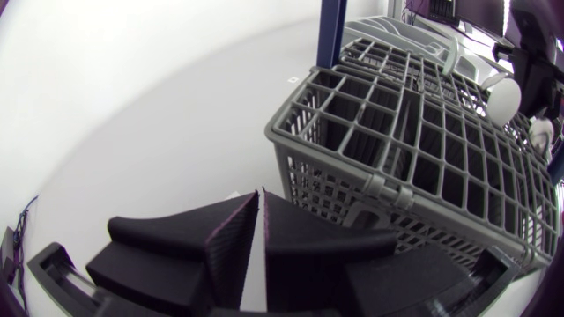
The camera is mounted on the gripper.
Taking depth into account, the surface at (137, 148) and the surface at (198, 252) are twelve inches apart.
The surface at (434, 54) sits twelve inches from the camera.
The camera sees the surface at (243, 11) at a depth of nineteen inches.
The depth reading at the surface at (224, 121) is eleven inches.
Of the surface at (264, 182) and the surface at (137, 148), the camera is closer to the surface at (264, 182).
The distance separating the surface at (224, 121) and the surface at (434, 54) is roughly eighteen inches.
